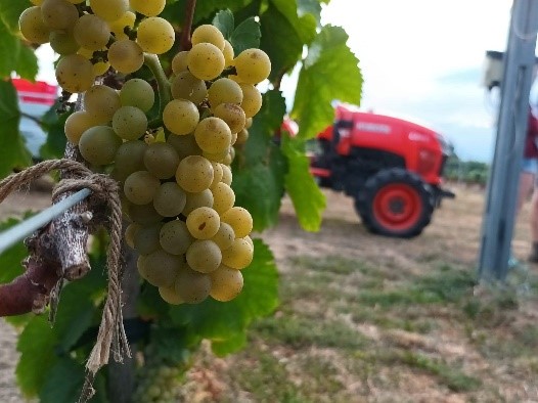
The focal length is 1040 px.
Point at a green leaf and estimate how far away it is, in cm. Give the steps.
Position in the image: (262, 165)
Endpoints: (255, 229), (269, 91)
Span in pixels = √((269 - 255)² + (229 - 91)²) = 139 px
Actual span ≈ 7.3 cm
Distance from the camera = focal length × actual span / span in pixels = 1040 × 7.3 / 139 = 54.6 cm
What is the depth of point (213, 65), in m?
0.355
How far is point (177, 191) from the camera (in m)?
0.349
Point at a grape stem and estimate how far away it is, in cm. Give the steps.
Position in the image: (160, 85)
Endpoints: (154, 54), (162, 124)
Span in pixels = √((162 - 154)² + (124 - 54)²) = 70 px
Actual span ≈ 2.4 cm
Distance from the camera = focal length × actual span / span in pixels = 1040 × 2.4 / 70 = 35.7 cm
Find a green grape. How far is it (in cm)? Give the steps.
Position in the image: (99, 145)
Endpoints: (81, 151), (119, 137)
Span in pixels = √((119 - 81)² + (151 - 137)²) = 40 px
Actual span ≈ 1.4 cm
Distance from the camera = focal length × actual span / span in pixels = 1040 × 1.4 / 40 = 36.4 cm
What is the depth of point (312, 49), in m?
0.506
